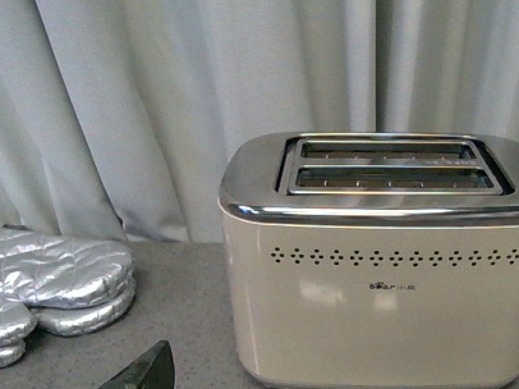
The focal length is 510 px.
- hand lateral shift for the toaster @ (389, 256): 3.0 cm to the right
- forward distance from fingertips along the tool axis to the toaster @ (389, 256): 21.5 cm
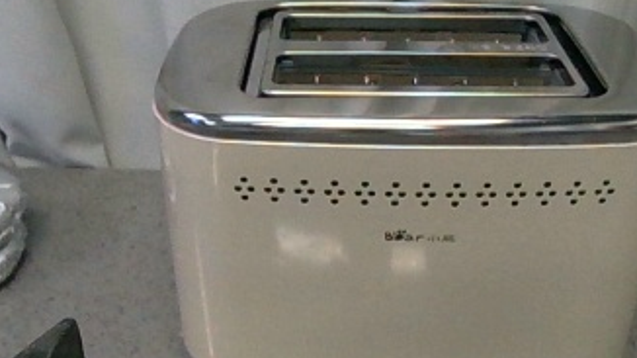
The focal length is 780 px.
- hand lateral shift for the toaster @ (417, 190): 3.1 cm to the right
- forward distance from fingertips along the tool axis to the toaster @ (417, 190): 21.4 cm
